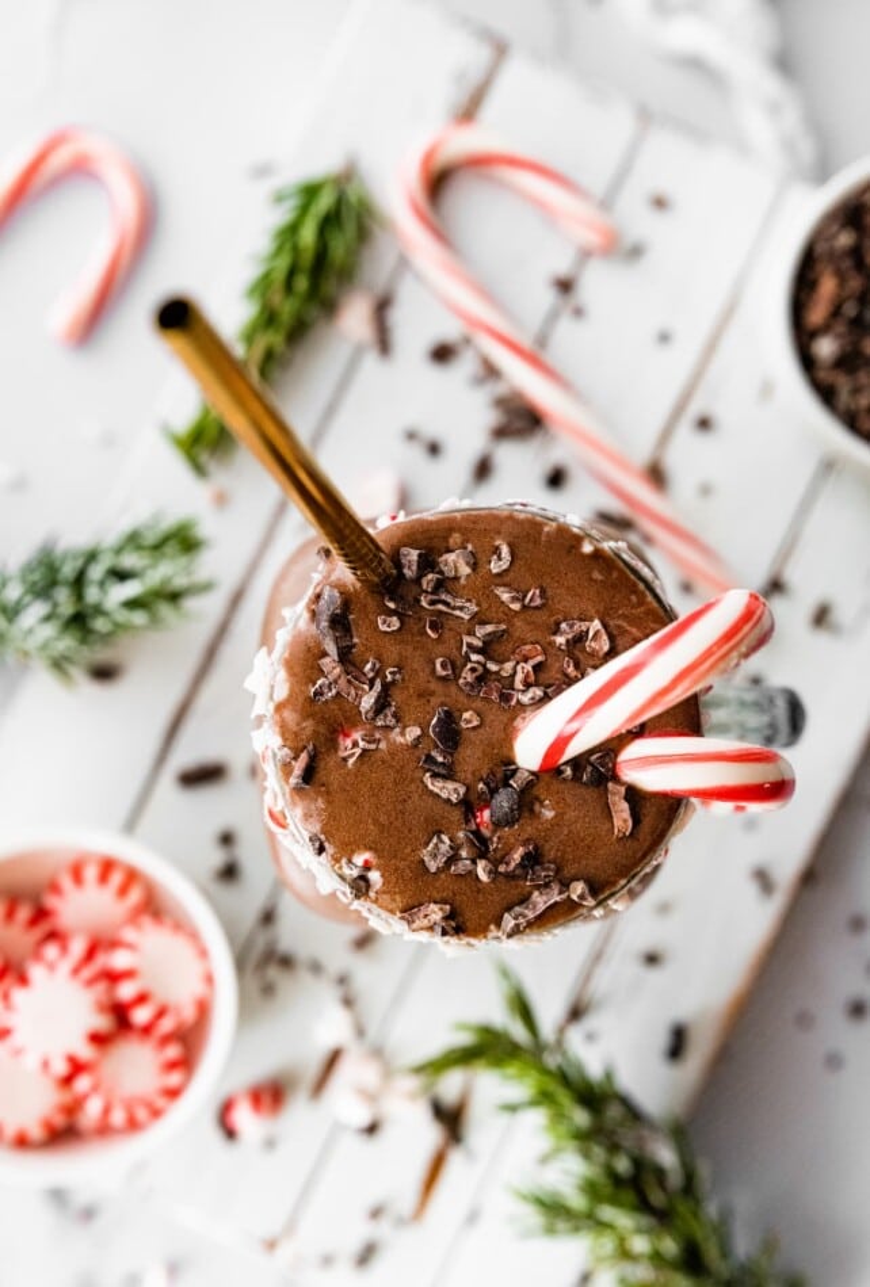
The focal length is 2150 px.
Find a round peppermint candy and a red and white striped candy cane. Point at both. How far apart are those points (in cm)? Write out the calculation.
Round peppermint candy: at (159, 974), depth ≈ 47.2 cm
Red and white striped candy cane: at (514, 344), depth ≈ 48.5 cm
Gap in the image plane ≈ 16.1 cm
Depth gap = 48.5 − 47.2 = 1.3 cm
Total distance = √(gap in the image plane² + depth gap²) = √(16.1² + 1.3²) = 16.2 cm
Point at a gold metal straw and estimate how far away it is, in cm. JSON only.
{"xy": [270, 439], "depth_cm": 32.9}
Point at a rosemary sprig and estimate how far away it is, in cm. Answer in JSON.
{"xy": [292, 286], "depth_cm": 49.0}
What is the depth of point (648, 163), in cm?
50.2
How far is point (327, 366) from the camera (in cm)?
49.7
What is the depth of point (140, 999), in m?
0.470
